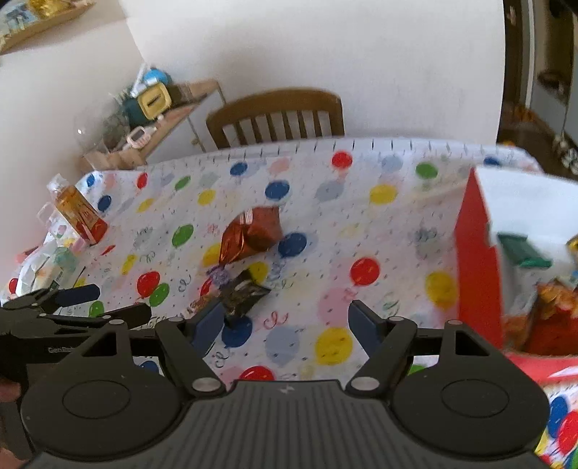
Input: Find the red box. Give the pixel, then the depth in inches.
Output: (477, 253), 8 inches
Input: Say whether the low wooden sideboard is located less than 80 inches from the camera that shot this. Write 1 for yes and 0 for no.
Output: 1
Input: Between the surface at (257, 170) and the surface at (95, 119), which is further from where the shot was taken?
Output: The farther one is the surface at (95, 119).
